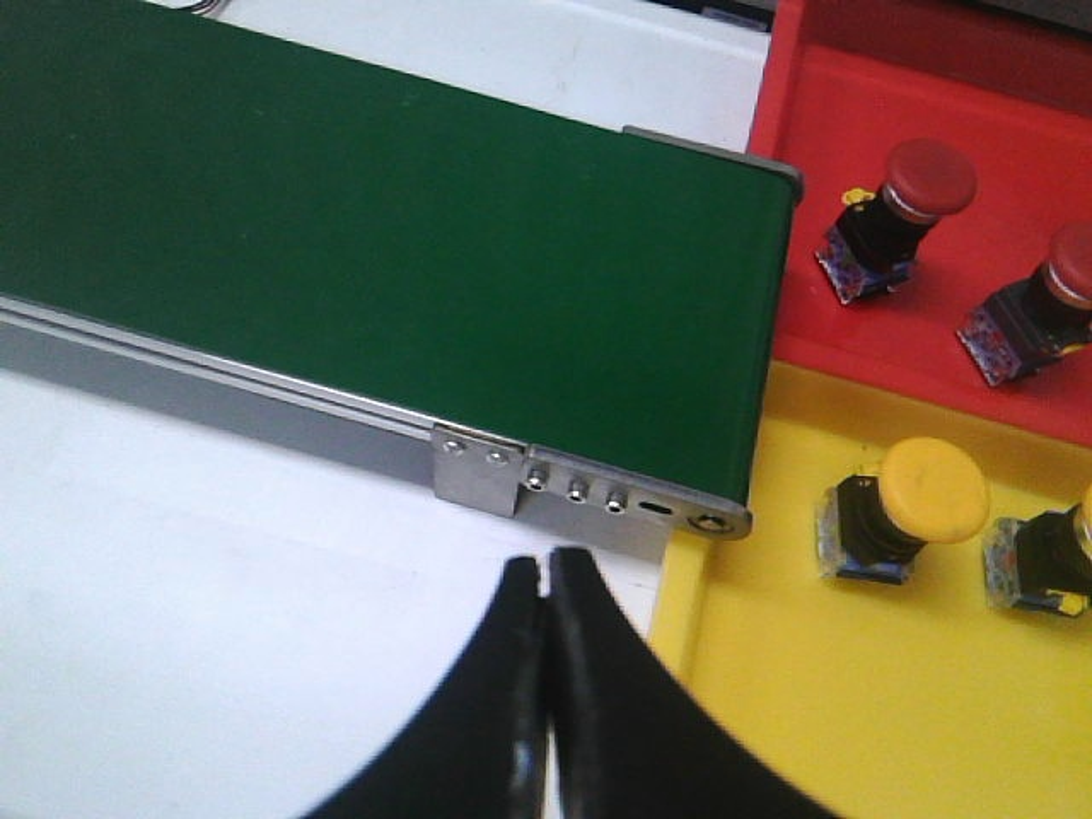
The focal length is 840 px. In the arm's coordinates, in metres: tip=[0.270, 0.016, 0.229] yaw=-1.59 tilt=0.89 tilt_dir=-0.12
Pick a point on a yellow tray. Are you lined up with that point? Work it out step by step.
Yellow tray: at (853, 700)
Spot straight below the gripper: (492, 783)
Offset right in the picture ≈ 0.137 m
Offset up in the picture ≈ 0.029 m
Picture right, in the arm's axes = (cos(yaw), sin(yaw)) = (cos(-1.59), sin(-1.59)) = (-0.019, -1.000)
Picture up, in the arm's axes = (-sin(yaw), cos(yaw)) = (1.000, -0.019)
Move = offset right * picture right + offset up * picture up = 0.137 * (-0.019, -1.000) + 0.029 * (1.000, -0.019) = (0.026, -0.138) m
Goal = tip + move = (0.270, 0.016) + (0.026, -0.138) = (0.296, -0.122) m
Length of the move = sqrt(0.026^2 + (-0.138)^2) = 0.140 m
Lined up (within 0.02 m)? 0.140 >= 0.02, so no
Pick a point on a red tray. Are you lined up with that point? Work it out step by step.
Red tray: at (1021, 191)
Spot straight below the gripper: (492, 783)
Offset right in the picture ≈ 0.277 m
Offset up in the picture ≈ 0.284 m
Picture right, in the arm's axes = (cos(yaw), sin(yaw)) = (cos(-1.59), sin(-1.59)) = (-0.019, -1.000)
Picture up, in the arm's axes = (-sin(yaw), cos(yaw)) = (1.000, -0.019)
Move = offset right * picture right + offset up * picture up = 0.277 * (-0.019, -1.000) + 0.284 * (1.000, -0.019) = (0.279, -0.282) m
Goal = tip + move = (0.270, 0.016) + (0.279, -0.282) = (0.549, -0.266) m
Length of the move = sqrt(0.279^2 + (-0.282)^2) = 0.397 m
Lined up (within 0.02 m)? 0.397 >= 0.02, so no
